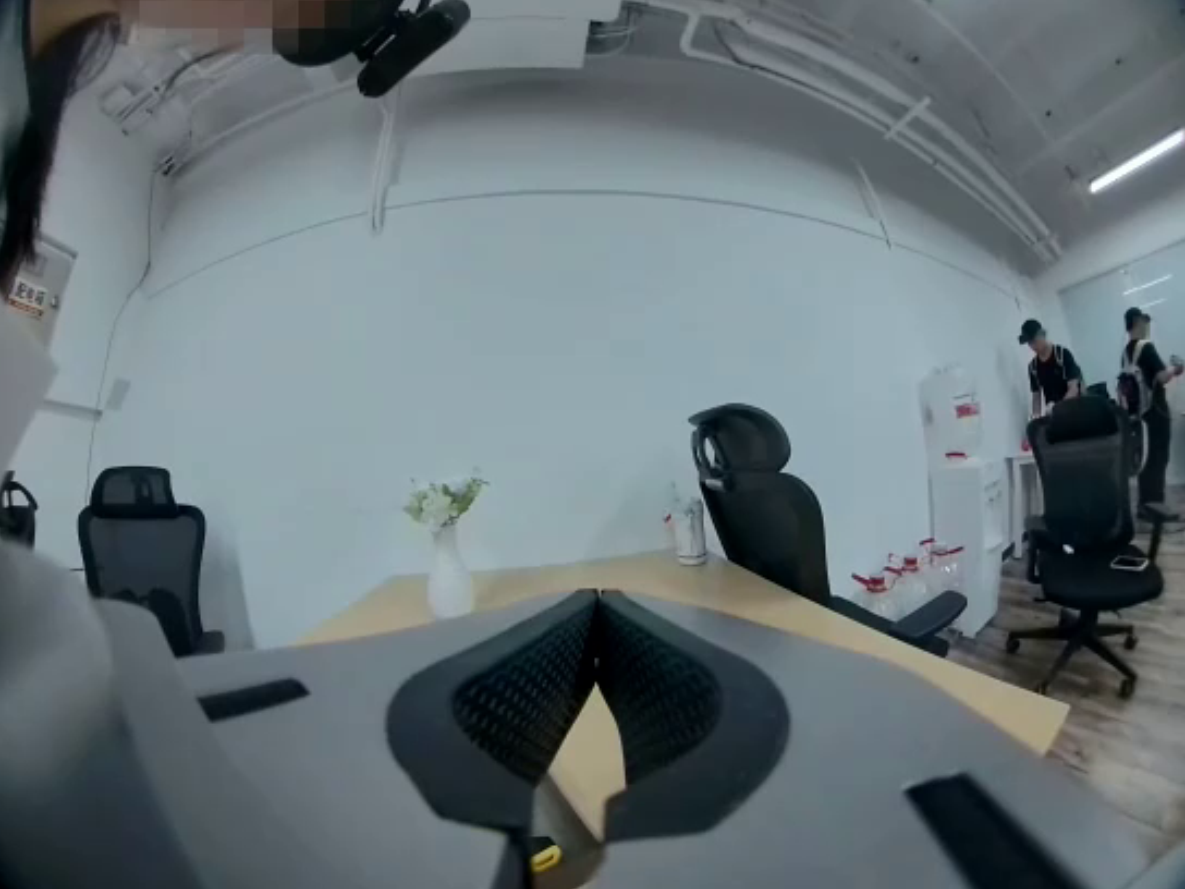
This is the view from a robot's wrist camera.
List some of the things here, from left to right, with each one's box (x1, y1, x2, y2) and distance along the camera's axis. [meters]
- white flower vase: [427, 525, 473, 619], 0.604 m
- black office chair: [688, 403, 967, 656], 0.628 m
- plastic water jug: [852, 573, 895, 619], 0.949 m
- plastic water jug: [871, 577, 906, 621], 0.894 m

